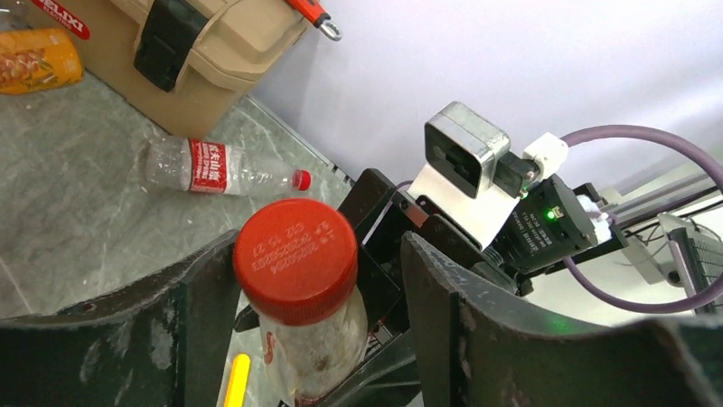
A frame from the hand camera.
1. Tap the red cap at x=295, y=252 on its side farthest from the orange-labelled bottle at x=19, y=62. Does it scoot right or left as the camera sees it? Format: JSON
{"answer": "left"}
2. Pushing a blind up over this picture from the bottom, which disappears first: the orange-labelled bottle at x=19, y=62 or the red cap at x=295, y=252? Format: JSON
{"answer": "the red cap"}
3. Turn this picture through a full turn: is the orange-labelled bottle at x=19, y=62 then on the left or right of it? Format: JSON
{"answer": "left"}
